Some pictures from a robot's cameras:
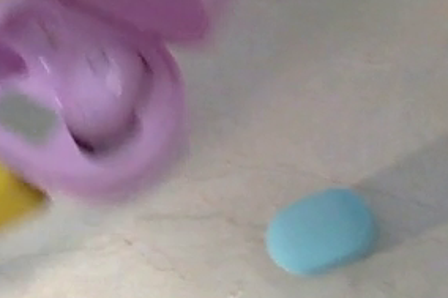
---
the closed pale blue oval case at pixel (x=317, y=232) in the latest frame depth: 13.4 inches
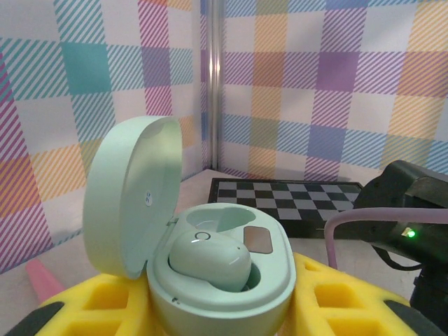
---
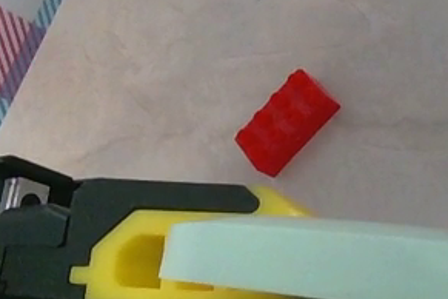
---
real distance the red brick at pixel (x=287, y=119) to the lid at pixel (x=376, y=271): 12.1 inches
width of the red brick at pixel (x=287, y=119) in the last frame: 1.4 inches
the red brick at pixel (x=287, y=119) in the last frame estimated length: 2.5 inches
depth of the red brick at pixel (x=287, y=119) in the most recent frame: 14.7 inches
